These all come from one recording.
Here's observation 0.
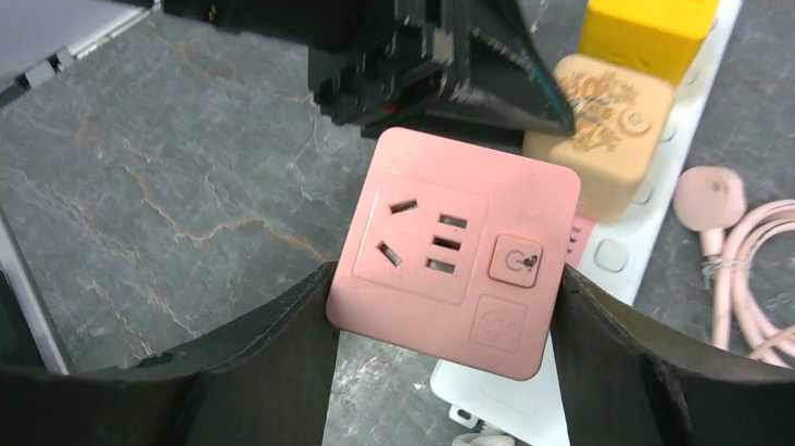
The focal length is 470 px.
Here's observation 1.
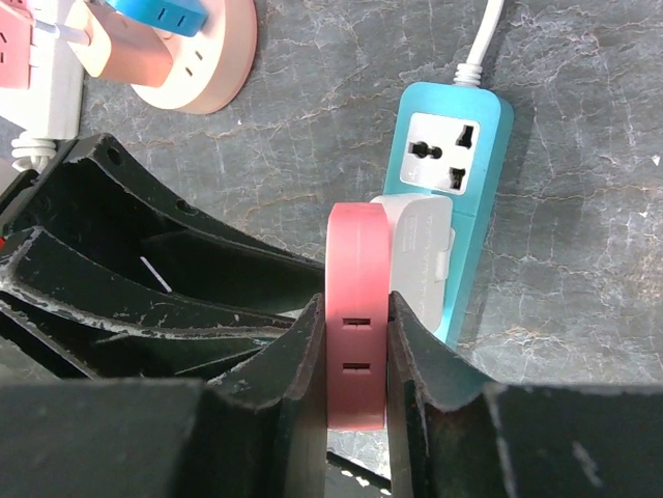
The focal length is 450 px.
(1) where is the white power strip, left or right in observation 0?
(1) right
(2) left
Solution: (1) right
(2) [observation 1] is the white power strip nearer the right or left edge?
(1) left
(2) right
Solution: (1) left
